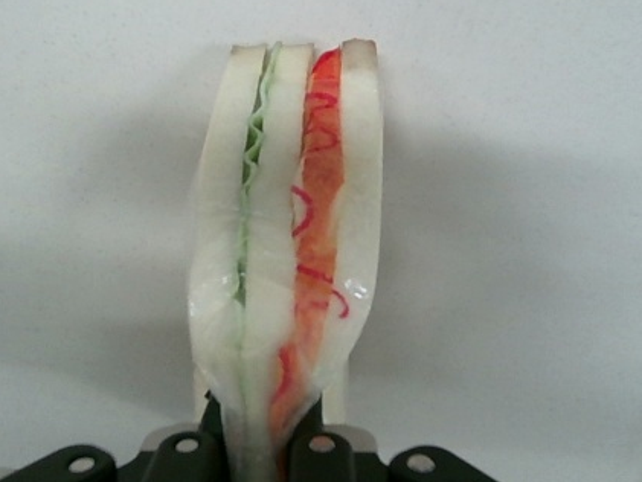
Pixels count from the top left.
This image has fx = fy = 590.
From where the camera sits, does point (11, 223) lie nearer than the sandwich seen at (285, 249)?
nope
